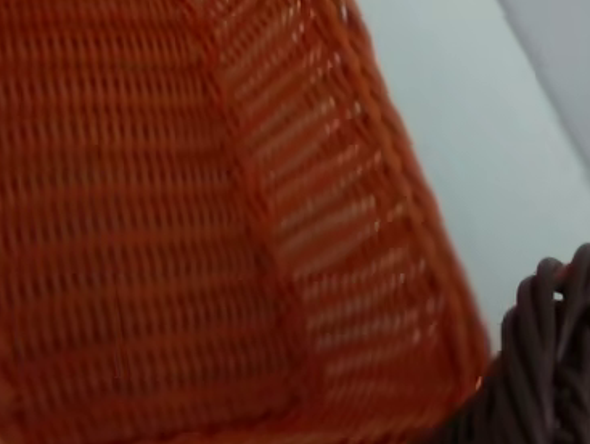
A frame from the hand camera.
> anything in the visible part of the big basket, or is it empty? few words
looks empty
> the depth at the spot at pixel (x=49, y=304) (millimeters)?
~383 mm
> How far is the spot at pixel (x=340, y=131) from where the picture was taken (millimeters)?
~432 mm
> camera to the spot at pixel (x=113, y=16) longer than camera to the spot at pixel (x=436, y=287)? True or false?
true
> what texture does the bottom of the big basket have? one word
Woven
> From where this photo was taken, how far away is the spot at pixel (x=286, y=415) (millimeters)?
~407 mm
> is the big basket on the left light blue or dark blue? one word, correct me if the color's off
Orange
